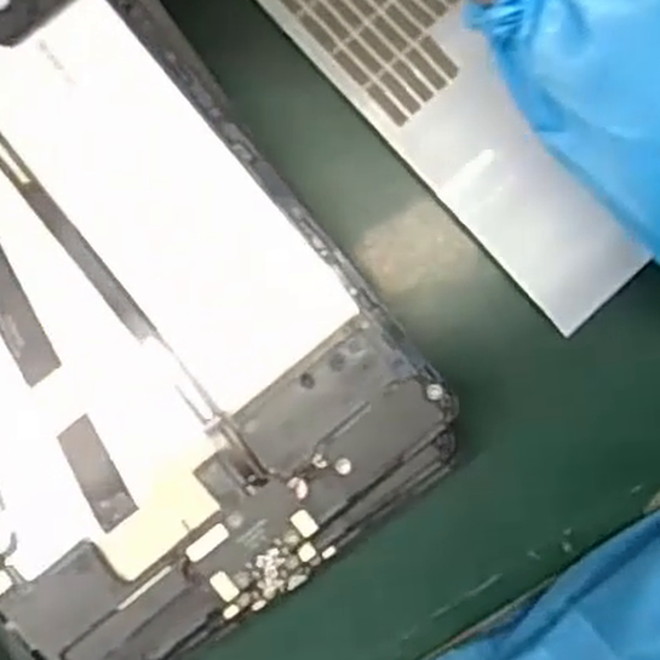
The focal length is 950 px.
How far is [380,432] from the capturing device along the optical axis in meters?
0.30

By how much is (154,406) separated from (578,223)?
179 millimetres

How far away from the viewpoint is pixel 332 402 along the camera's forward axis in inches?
11.78

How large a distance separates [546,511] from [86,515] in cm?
18.7

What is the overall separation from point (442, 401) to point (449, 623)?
14.1cm

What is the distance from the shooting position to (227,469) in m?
0.30

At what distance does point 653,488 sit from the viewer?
1.267ft

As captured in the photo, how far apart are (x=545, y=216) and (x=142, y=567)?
0.20 meters

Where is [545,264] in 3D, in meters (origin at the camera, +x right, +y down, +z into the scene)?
(0.088, -0.027, 0.378)

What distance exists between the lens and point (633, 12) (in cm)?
26.4

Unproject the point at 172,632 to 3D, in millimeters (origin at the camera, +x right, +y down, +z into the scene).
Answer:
(-47, 93, 305)

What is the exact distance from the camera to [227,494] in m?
0.30

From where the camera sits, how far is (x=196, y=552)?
11.94 inches

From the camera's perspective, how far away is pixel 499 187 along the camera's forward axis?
37.5 centimetres

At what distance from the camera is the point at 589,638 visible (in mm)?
296

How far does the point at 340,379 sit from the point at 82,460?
8.4cm

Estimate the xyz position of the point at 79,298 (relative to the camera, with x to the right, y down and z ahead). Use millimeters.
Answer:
(-75, -10, 305)

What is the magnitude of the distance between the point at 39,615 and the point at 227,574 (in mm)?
59
